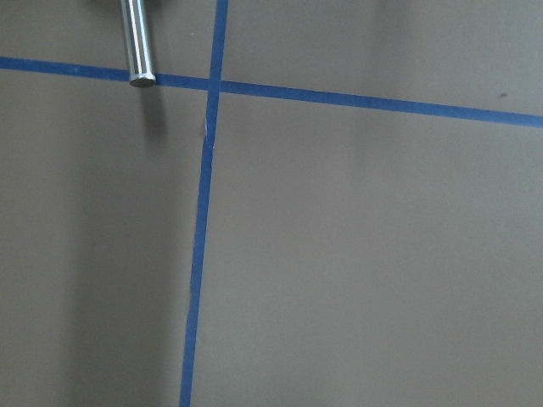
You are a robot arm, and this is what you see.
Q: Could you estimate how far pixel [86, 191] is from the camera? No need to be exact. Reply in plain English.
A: The estimated depth of pixel [86, 191] from the camera is 0.34 m.
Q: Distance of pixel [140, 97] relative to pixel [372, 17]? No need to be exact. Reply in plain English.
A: The segment joining pixel [372, 17] and pixel [140, 97] has a length of 0.21 m.
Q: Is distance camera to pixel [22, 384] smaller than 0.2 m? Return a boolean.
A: false
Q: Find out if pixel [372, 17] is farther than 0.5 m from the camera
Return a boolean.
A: false
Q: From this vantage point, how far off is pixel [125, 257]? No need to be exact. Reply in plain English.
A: In camera coordinates, pixel [125, 257] has a depth of 0.35 m.
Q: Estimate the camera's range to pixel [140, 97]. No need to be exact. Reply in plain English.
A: Pixel [140, 97] lies at roughly 0.34 m from the camera.
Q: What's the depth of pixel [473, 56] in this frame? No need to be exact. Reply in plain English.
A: Relative to the camera, pixel [473, 56] sits at a depth of 0.35 m.
